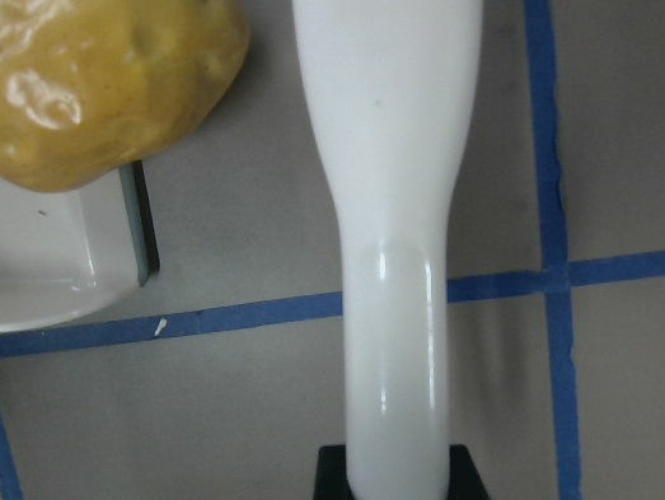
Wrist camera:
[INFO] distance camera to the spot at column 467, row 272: 22.6 centimeters
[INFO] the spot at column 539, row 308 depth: 22.7 centimeters
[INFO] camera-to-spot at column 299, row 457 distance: 24.6 centimeters
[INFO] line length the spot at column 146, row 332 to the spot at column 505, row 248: 14.6 centimeters
